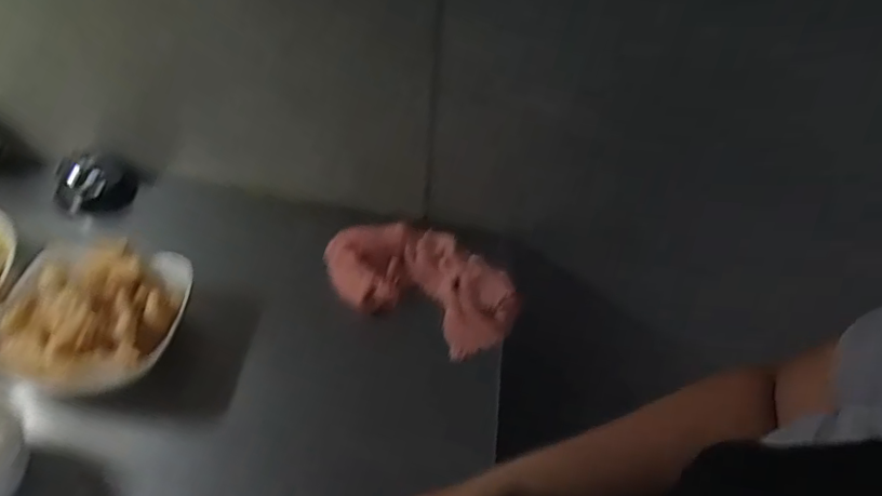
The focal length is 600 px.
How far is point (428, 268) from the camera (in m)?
0.591
